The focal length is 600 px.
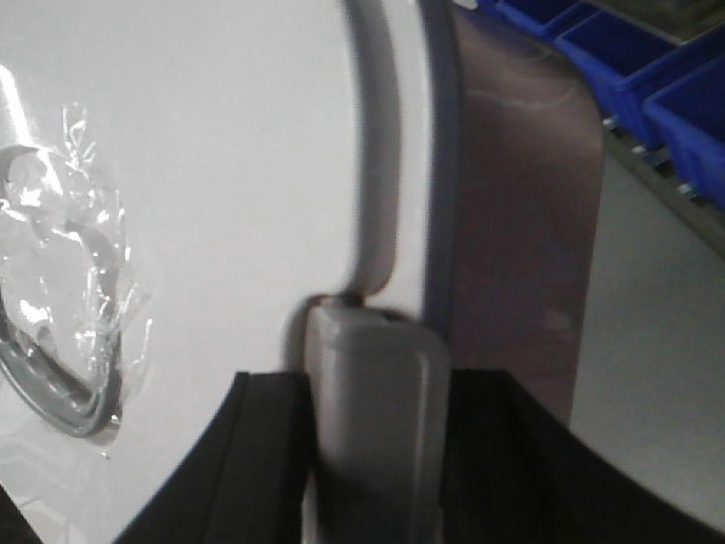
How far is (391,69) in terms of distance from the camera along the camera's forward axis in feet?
0.312

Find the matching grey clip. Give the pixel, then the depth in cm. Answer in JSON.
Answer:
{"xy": [375, 355], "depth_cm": 8.6}

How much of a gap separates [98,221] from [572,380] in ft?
0.437

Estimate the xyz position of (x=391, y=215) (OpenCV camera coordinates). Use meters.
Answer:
(0.005, -0.009, 0.099)

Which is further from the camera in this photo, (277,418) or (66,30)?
(66,30)

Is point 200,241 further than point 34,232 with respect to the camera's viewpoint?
No

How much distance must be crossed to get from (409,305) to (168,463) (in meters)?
0.109

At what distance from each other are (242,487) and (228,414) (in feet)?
0.053

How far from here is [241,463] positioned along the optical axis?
0.263 ft

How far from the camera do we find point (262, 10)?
11.2 cm

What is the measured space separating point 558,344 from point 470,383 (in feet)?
0.128

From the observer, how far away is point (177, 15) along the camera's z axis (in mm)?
116

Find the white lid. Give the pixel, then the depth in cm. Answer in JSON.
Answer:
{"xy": [158, 159], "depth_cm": 13.3}

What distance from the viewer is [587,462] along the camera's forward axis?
0.079 meters

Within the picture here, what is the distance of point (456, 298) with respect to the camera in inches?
4.16

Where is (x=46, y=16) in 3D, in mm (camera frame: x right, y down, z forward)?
(-89, -72, 168)

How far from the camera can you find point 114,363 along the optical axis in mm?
181

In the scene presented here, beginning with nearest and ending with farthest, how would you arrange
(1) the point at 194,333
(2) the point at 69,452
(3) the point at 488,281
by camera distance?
(3) the point at 488,281 < (1) the point at 194,333 < (2) the point at 69,452

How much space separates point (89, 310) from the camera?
18.1 centimetres
